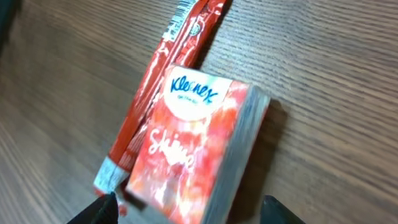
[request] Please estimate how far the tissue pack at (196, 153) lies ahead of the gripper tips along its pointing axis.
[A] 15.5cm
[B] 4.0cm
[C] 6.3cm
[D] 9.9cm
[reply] [B]
